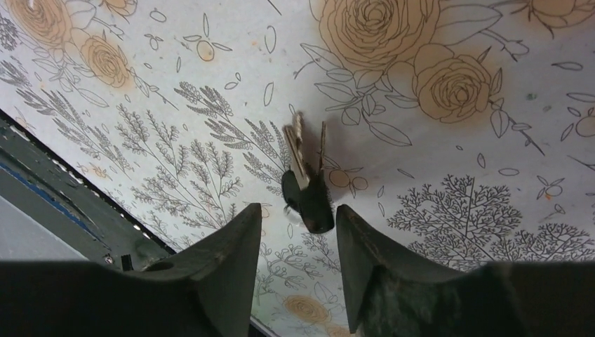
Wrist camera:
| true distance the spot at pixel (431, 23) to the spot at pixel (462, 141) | 2.0 inches |
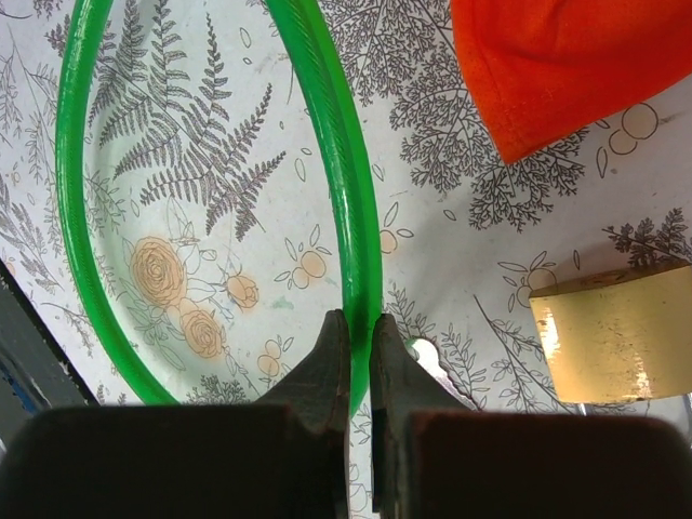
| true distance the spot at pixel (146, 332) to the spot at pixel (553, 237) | 8.7 inches |
